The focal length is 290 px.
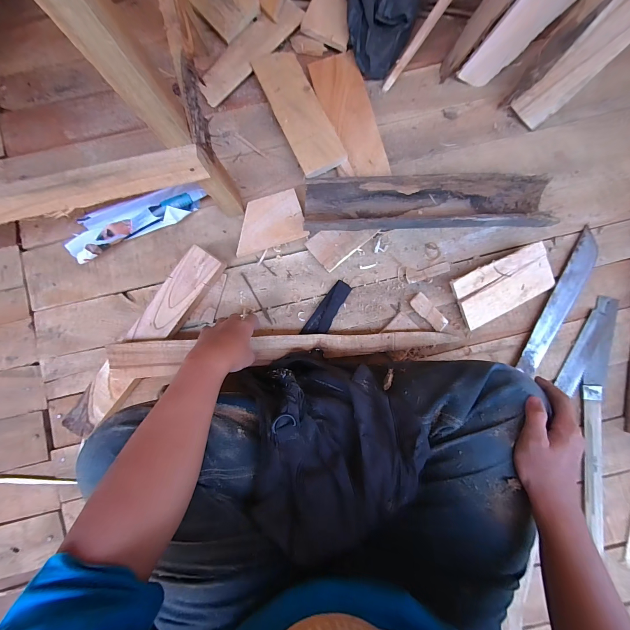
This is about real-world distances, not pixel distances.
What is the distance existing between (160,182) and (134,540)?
401 millimetres

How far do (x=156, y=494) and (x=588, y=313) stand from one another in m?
0.723

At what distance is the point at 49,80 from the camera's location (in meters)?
0.577

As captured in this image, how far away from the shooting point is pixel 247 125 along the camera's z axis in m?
0.575

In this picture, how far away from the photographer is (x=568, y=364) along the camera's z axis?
1.744 ft

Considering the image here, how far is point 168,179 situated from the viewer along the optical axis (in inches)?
15.49

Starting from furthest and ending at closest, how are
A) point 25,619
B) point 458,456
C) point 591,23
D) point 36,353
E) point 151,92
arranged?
point 36,353
point 591,23
point 458,456
point 151,92
point 25,619

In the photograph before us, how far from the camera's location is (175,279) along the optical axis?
1.670ft

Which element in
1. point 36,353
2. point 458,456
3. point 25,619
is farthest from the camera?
point 36,353

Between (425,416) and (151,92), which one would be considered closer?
(151,92)

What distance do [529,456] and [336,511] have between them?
0.230m

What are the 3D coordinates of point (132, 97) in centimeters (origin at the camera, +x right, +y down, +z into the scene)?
(-18.2, -21.7, 29.3)

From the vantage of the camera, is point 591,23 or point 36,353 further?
point 36,353

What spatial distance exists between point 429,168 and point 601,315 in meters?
0.418

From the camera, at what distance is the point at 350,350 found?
0.517m

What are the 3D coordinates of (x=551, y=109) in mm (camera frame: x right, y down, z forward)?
(441, -383, 547)

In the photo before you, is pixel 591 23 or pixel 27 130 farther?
pixel 27 130

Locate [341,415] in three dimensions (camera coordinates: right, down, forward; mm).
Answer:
(35, 135, 394)

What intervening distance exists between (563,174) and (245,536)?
0.798m

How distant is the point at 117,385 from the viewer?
0.503m

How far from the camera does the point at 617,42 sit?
0.466 m

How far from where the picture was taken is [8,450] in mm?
523

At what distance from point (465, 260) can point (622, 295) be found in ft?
0.978
